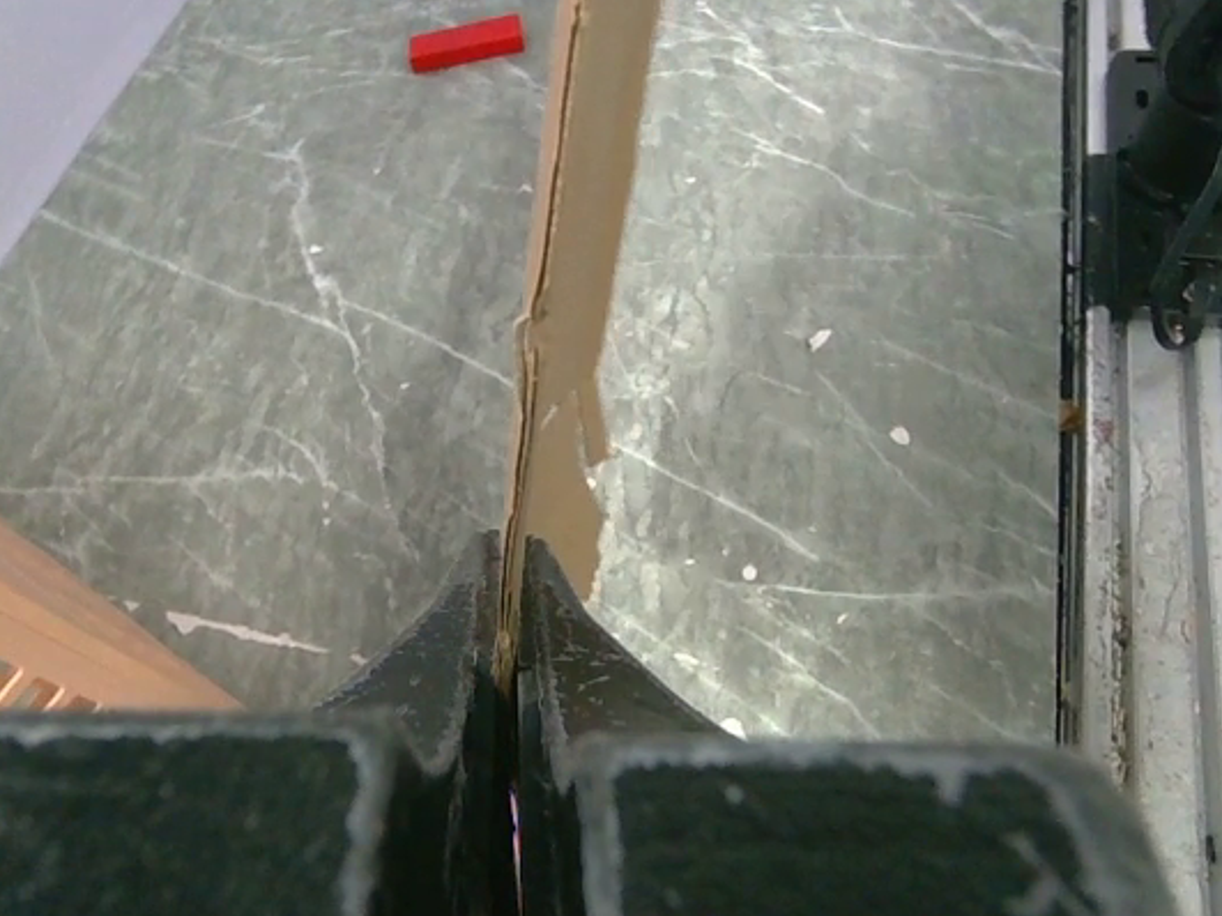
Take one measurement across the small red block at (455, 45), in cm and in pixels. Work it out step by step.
True span ≈ 8.6 cm
Edges: (411, 55), (523, 31)
Apparent span = sqrt((523 - 411)^2 + (55 - 31)^2) = 115 px
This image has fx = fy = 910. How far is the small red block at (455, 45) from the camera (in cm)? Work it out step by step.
Depth = focal length * true span / apparent span = 910 * 8.6 / 115 = 68.1 cm
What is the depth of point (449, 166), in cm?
62.3
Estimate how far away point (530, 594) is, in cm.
11.4
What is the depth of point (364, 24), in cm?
73.1
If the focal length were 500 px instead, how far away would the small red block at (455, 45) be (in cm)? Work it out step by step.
Depth = focal length * true span / apparent span = 500 * 8.6 / 115 = 37.4 cm
